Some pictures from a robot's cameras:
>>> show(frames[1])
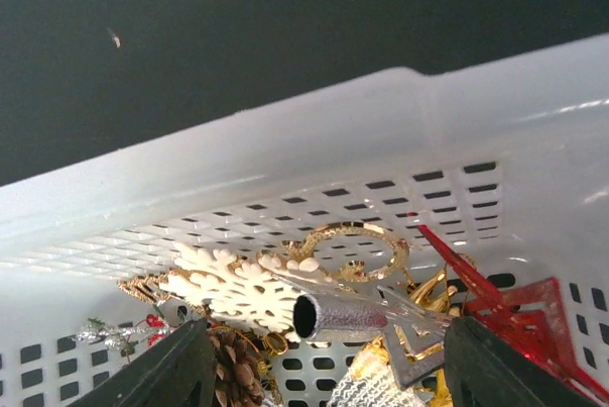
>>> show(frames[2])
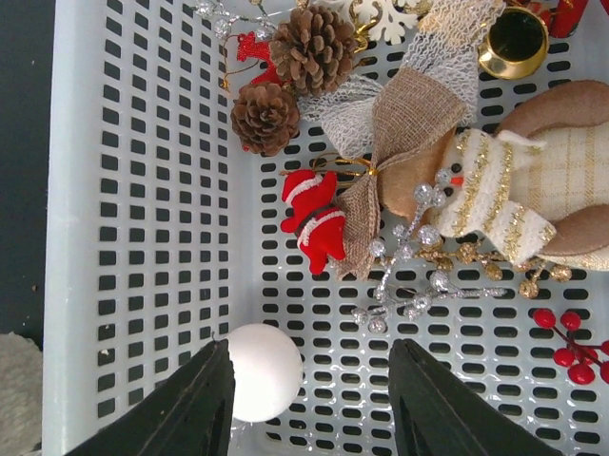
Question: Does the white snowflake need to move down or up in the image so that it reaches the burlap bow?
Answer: Down.

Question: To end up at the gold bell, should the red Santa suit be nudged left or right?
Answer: Right.

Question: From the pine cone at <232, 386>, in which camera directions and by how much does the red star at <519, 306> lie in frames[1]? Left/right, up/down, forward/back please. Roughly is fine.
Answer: Right by 107 mm, up by 38 mm and back by 21 mm.

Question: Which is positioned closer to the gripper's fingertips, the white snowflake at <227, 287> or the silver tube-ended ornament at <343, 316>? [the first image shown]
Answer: The silver tube-ended ornament.

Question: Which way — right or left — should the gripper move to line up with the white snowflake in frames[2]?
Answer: Right.

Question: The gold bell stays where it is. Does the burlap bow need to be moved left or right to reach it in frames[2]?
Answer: Right.

